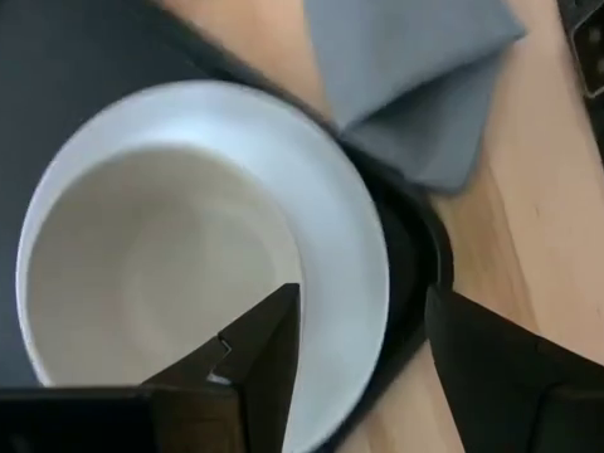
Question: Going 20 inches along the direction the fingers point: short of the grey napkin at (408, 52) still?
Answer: no

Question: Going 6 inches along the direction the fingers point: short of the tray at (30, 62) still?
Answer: yes

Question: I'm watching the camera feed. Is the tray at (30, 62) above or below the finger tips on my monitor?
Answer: above

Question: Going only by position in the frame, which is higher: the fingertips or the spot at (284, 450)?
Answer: the fingertips

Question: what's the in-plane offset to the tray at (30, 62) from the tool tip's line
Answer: left by 10.4 inches; up by 2.9 inches

